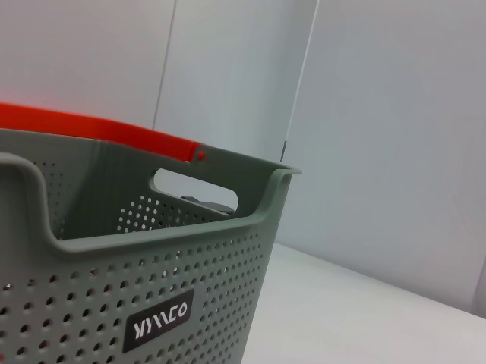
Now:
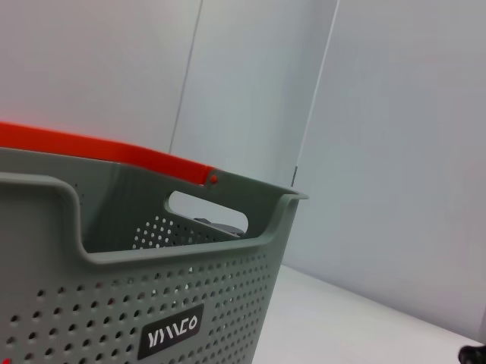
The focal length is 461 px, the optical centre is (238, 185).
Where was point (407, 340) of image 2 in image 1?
[401, 314]
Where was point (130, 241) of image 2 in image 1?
[115, 222]
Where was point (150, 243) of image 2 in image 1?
[136, 223]
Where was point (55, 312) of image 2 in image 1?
[25, 307]
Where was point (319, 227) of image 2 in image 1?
[309, 203]
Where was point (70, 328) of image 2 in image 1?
[44, 324]
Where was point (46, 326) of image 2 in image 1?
[16, 323]
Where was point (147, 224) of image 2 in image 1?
[132, 204]
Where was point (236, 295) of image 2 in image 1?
[228, 278]
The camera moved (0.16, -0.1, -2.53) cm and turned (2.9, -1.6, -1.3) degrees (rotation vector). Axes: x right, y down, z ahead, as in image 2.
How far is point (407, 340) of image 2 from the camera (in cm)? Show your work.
Same point in image 1: (401, 314)
Lens distortion: small
Corrected for the turn = (401, 314) rotated by (-2.9, 1.6, 1.3) degrees = (415, 345)
Parallax in x = 415 - 407 = 8 px, too small to triangulate
Estimated depth ≈ 67.3 cm
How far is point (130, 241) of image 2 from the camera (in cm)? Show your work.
Same point in image 1: (115, 222)
Lens distortion: small
Corrected for the turn = (115, 222) rotated by (-2.9, 1.6, 1.3) degrees = (127, 243)
Parallax in x = 127 - 130 = -3 px, too small to triangulate
Estimated depth ≈ 53.7 cm
